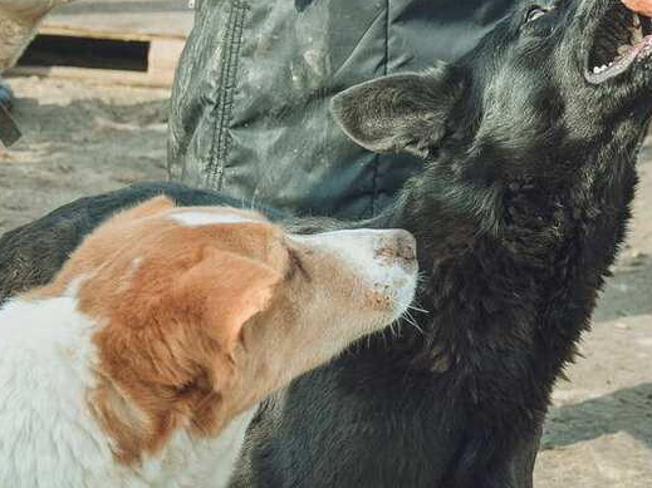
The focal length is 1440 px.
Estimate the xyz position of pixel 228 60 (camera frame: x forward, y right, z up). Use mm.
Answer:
(3263, -220, 413)

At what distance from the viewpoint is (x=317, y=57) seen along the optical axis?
3.18 m

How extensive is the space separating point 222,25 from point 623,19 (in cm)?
94

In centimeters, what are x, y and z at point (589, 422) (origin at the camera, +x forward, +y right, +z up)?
(431, 79, -54)

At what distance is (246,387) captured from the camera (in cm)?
232

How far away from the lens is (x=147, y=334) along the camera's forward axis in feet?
7.17

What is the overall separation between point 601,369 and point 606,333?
0.94 feet

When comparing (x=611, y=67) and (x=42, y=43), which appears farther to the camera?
(x=42, y=43)

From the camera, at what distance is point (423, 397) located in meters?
2.71

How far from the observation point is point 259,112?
3254mm

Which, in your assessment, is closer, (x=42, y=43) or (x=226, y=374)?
(x=226, y=374)

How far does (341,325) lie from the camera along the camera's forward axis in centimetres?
245

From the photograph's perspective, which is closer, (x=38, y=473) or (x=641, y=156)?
(x=38, y=473)

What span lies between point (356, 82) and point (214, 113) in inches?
13.9

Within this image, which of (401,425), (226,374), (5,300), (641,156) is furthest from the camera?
(641,156)

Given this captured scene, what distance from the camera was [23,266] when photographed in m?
3.17

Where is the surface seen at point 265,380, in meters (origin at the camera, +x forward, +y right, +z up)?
(2.35, -0.10, -0.22)

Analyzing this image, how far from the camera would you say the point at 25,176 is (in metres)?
5.81

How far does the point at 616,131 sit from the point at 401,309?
0.63m

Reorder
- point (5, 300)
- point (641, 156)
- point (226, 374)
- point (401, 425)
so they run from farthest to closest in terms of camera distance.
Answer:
1. point (641, 156)
2. point (5, 300)
3. point (401, 425)
4. point (226, 374)

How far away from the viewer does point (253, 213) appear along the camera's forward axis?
2.61 metres

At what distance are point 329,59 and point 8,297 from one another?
2.84 ft

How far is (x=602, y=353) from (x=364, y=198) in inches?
66.6
